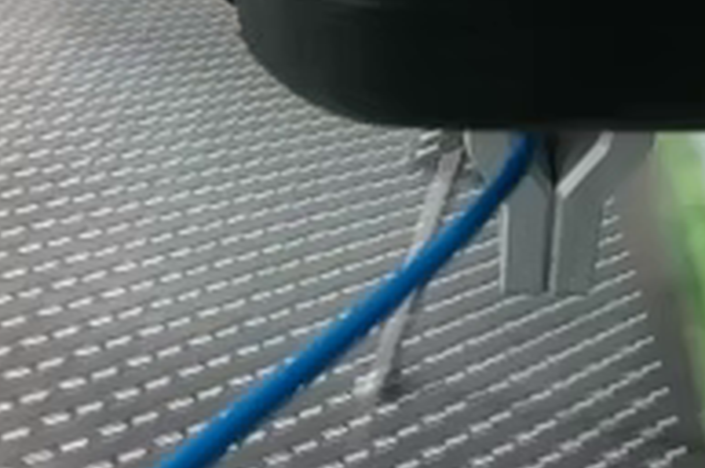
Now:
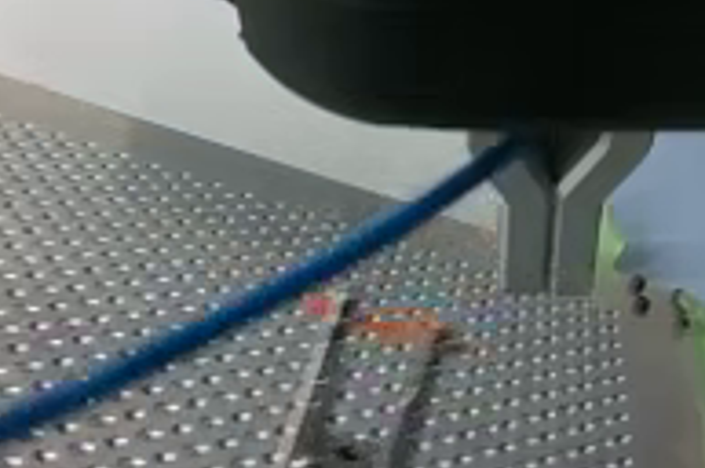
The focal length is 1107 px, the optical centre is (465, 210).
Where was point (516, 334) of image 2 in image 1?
hidden
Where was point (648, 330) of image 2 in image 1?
hidden
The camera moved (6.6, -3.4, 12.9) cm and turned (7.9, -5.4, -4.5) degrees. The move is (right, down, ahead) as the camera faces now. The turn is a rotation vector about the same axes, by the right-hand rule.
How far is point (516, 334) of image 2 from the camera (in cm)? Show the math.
Match in image 1: hidden, so can't triangulate
Estimated depth: about 63.0 cm
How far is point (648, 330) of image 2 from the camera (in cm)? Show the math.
Match in image 1: hidden, so can't triangulate
Estimated depth: about 68.7 cm
